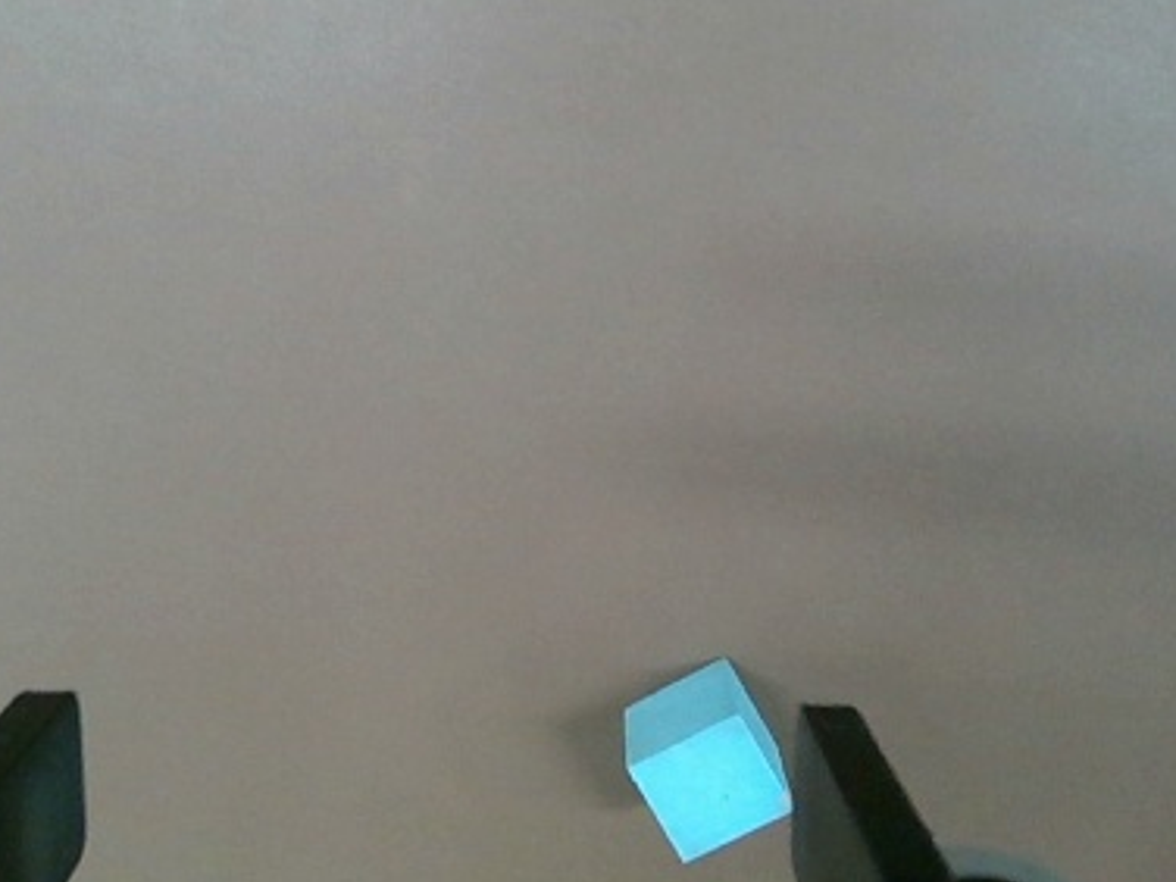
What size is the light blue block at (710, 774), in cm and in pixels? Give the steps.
Physical size ≈ 7.9 cm
Edge pixels: (667, 687), (742, 838)
Size in the image = sqrt((742 - 667)^2 + (838 - 687)^2) = 169 px
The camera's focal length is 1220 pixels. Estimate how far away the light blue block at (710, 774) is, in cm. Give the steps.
Distance = focal length * physical size / size in the image = 1220 * 7.9 / 169 = 57.0 cm
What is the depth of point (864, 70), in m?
0.577
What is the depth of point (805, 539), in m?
0.620
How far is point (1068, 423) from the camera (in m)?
0.603
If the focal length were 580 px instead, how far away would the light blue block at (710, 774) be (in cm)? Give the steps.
Distance = focal length * physical size / size in the image = 580 * 7.9 / 169 = 27.1 cm
